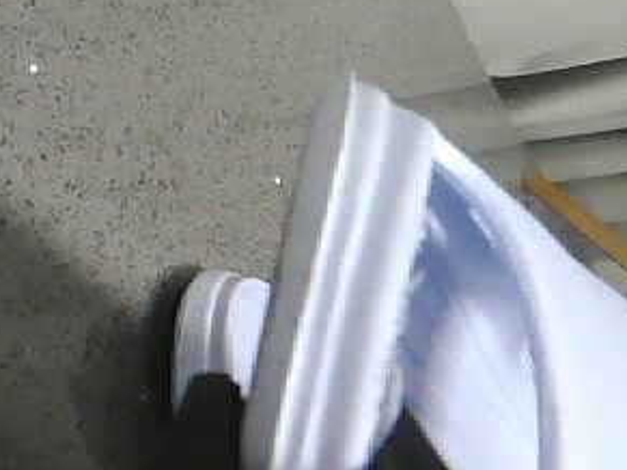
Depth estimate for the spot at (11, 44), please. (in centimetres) 31.5 cm
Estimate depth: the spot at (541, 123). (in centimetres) 105.8 cm
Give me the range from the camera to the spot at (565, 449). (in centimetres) 13.2 cm
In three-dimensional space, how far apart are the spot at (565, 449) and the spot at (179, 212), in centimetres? 28.1 cm
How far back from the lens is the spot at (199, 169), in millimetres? 416 mm
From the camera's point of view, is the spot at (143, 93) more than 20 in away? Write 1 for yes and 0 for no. 0
